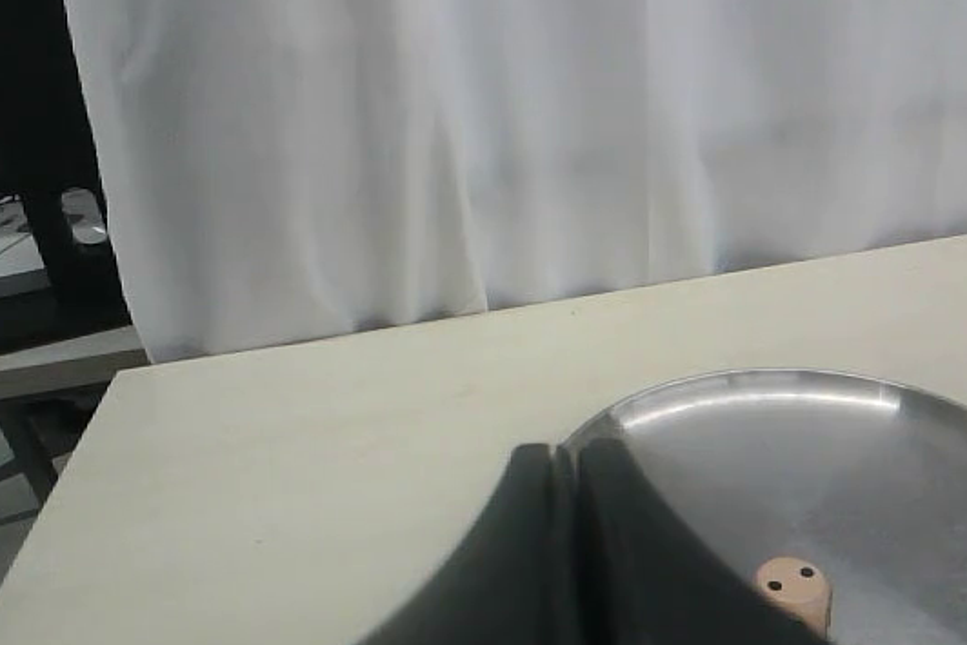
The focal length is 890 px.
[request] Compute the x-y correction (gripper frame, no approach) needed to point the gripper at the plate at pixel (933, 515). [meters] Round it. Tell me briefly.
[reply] Shift 0.17 m right and 0.17 m down.
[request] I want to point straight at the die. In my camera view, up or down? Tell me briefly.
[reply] Down.
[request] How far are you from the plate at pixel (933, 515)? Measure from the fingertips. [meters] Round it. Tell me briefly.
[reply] The gap is 0.36 m.
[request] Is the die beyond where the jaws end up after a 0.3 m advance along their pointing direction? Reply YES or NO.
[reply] NO
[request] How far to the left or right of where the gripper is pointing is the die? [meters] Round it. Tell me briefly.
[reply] 0.09 m right, approximately.
